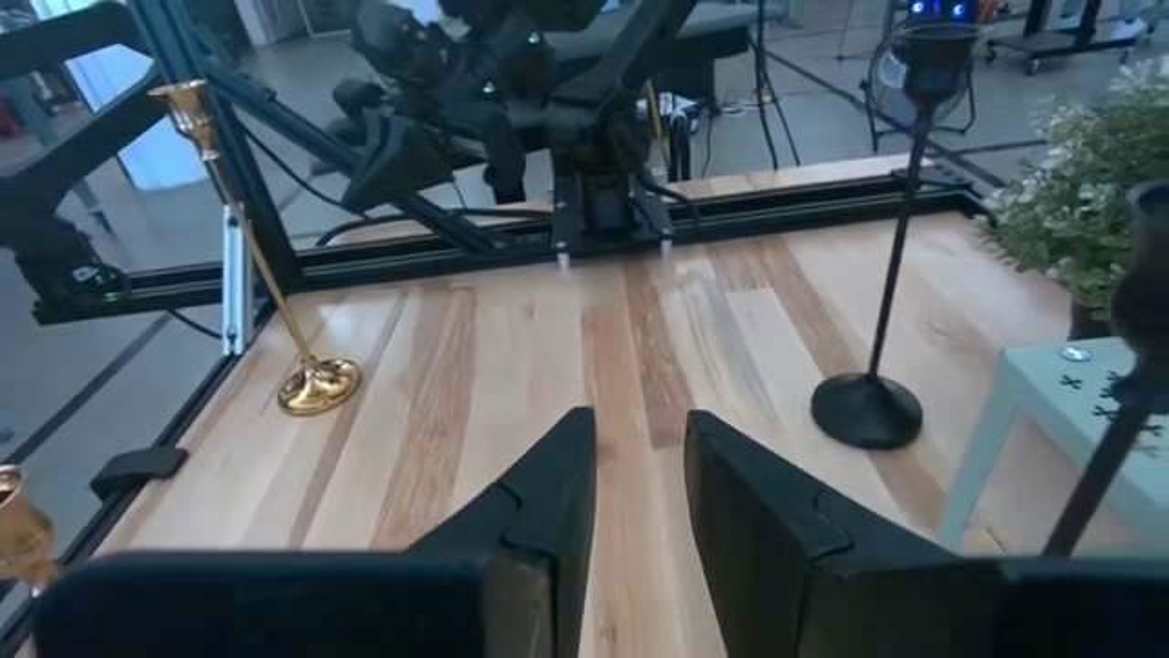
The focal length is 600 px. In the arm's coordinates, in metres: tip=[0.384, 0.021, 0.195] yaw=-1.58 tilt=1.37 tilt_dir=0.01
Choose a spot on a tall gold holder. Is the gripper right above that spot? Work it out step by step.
Tall gold holder: pixel (322, 384)
Spot straight below the gripper: below the picture
Gap right in the picture ≈ -0.249 m
Gap up in the picture ≈ 0.303 m
Picture right, in the arm's axes = (cos(yaw), sin(yaw)) = (cos(-1.58), sin(-1.58)) = (-0.009, -1.000)
Picture up, in the arm's axes = (-sin(yaw), cos(yaw)) = (1.000, -0.009)
Move = gap right × picture right + gap up × picture up = -0.249 × (-0.009, -1.000) + 0.303 × (1.000, -0.009) = (0.305, 0.246) m
New position = tip + move = (0.384, 0.021) + (0.305, 0.246) = (0.689, 0.267) m
Distance to move = √(0.305² + 0.246²) = 0.392 m
Lined up (within 0.02 m)? 0.392 ≥ 0.02, so no
